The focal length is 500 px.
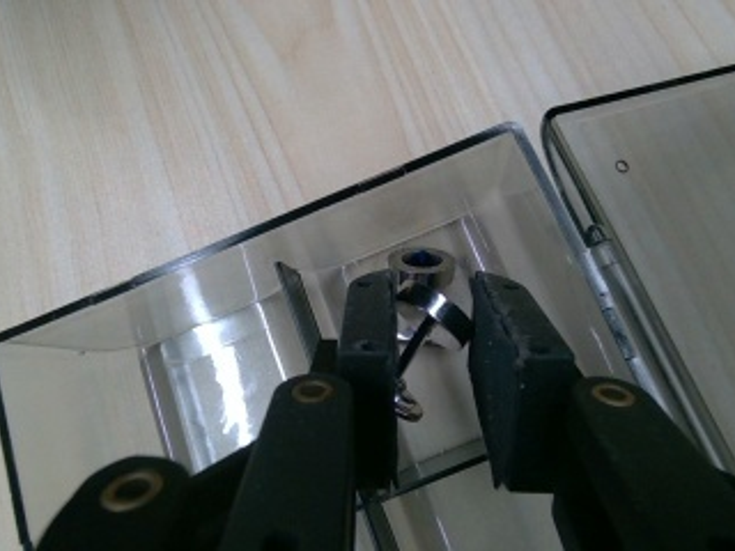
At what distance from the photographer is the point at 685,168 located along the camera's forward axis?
0.458 feet

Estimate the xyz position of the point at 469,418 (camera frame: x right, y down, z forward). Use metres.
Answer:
(0.028, 0.039, 0.133)

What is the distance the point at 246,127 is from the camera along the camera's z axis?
6.41 inches

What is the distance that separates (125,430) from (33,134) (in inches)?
4.22

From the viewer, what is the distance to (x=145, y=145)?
16.7 centimetres

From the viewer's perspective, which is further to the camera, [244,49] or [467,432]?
[244,49]

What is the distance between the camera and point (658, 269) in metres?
0.135

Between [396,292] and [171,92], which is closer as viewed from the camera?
[396,292]

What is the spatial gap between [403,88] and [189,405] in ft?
0.381

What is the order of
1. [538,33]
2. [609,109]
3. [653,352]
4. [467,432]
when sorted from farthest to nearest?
[538,33], [467,432], [609,109], [653,352]

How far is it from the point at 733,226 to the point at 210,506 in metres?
0.147

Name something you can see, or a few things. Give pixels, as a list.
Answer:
- silver ring (430,301)

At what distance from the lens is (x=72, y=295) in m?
0.160

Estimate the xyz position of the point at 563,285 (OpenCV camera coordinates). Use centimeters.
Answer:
(5.5, 0.3, 13.7)

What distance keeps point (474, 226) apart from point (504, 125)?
0.146 feet

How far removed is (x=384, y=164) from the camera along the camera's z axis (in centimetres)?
15.3

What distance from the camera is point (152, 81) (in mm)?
172

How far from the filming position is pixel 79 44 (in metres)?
0.180
